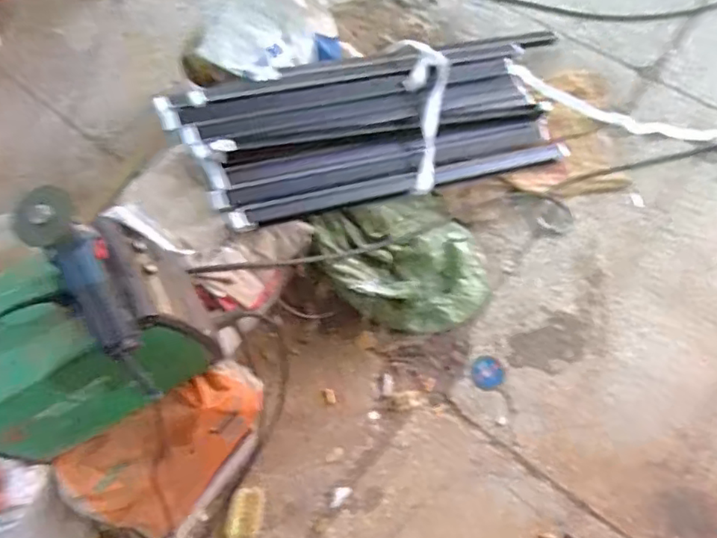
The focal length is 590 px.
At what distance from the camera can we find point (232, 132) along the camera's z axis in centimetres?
132.9

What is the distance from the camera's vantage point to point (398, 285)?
58.58 inches

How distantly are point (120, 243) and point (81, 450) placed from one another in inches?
16.09

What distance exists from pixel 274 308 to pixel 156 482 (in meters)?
0.515

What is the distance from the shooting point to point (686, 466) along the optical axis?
1.324 meters

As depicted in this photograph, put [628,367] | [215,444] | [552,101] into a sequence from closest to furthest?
[215,444], [628,367], [552,101]

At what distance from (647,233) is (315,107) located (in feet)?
3.119

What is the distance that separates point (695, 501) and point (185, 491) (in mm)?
1072

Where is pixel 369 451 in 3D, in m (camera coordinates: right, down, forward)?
(0.025, 0.426, 1.383)

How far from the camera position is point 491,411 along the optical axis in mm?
1412

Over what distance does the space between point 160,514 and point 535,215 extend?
3.874ft

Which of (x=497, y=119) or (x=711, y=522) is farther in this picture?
(x=497, y=119)

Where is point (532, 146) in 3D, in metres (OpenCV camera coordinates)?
(0.493, -0.348, 1.679)

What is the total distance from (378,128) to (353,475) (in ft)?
2.754

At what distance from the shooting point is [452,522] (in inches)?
51.43

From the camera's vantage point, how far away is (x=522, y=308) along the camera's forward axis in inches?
59.73

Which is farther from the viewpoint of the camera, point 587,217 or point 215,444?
point 587,217

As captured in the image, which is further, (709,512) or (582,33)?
(582,33)

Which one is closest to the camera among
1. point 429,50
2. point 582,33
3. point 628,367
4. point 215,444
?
point 215,444

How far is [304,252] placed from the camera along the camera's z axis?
1.375 metres

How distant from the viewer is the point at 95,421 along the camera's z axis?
3.464 ft

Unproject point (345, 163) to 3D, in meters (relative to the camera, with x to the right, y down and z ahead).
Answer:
(-0.031, -0.253, 1.419)

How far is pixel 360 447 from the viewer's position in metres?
1.387
